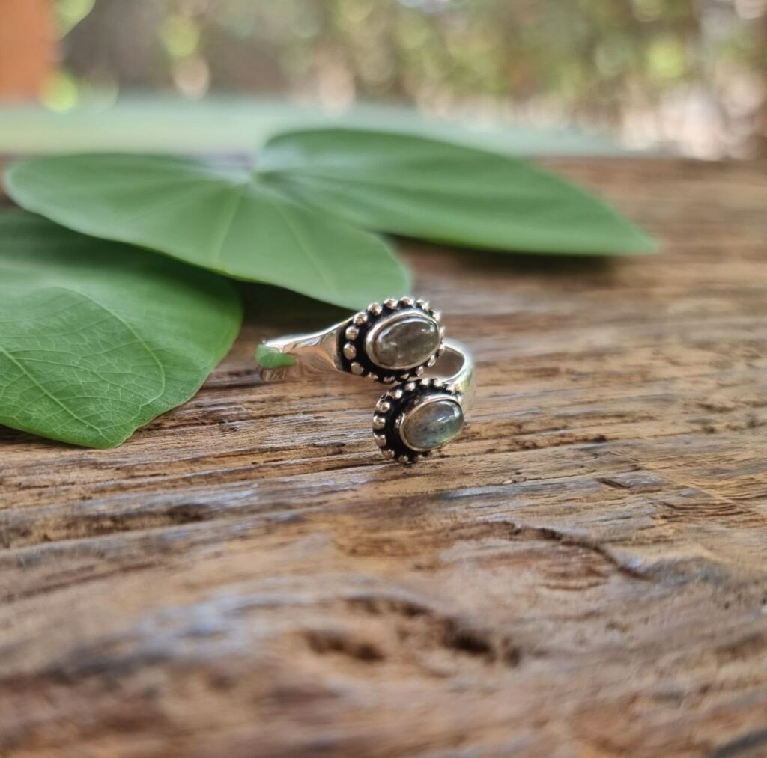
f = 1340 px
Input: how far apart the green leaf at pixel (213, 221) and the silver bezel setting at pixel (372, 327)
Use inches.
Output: 1.1 inches
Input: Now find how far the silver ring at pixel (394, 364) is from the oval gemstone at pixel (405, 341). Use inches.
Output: 0.1 inches
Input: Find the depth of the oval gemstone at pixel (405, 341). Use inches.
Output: 5.0 inches
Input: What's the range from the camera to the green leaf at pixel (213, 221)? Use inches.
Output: 5.7 inches
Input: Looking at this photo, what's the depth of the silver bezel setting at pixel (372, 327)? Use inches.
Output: 5.0 inches
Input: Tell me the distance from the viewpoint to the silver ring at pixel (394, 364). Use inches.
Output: 5.0 inches
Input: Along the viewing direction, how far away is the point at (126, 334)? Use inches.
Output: 5.0 inches
